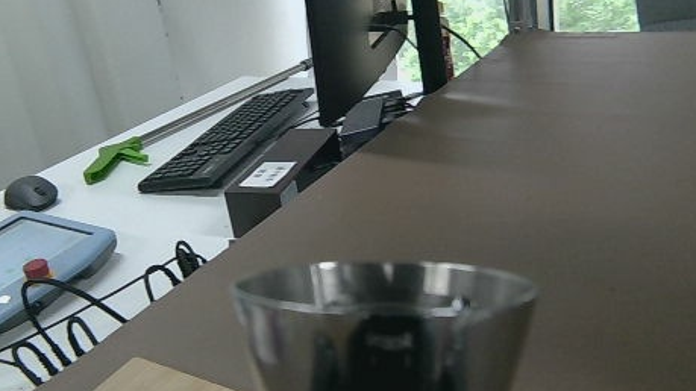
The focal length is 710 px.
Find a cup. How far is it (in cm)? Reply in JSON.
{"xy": [382, 364], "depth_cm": 11.8}
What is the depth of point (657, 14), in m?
2.054
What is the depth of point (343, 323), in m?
0.118
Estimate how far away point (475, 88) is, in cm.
103.6
